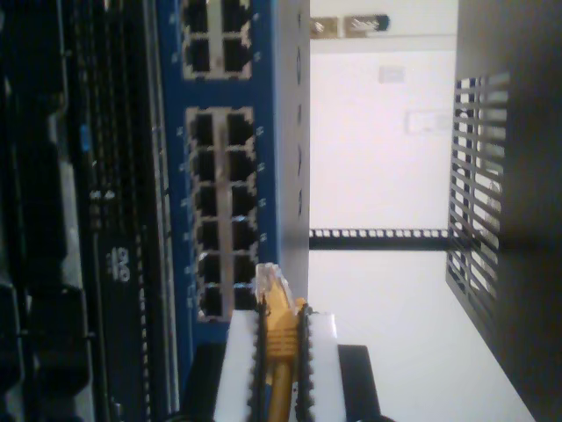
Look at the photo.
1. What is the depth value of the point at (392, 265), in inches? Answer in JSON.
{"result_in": 48}
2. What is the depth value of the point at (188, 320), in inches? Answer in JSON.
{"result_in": 9}
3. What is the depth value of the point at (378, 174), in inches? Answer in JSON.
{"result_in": 84}
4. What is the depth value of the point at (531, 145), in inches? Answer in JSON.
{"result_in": 14}
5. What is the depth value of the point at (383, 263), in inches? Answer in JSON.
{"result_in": 48}
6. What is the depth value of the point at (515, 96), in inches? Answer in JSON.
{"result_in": 15}
